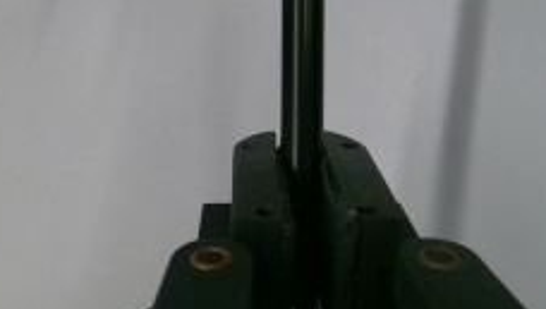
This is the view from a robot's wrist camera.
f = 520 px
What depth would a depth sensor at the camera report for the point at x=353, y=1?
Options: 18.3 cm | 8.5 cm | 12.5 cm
18.3 cm
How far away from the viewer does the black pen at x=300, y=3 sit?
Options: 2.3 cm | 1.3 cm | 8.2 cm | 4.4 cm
8.2 cm
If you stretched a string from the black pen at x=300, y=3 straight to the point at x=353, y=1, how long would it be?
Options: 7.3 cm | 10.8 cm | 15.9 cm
10.8 cm
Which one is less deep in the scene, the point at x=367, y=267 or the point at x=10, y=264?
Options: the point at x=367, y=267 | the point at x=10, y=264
the point at x=367, y=267
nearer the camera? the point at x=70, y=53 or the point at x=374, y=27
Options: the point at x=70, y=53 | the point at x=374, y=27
the point at x=374, y=27
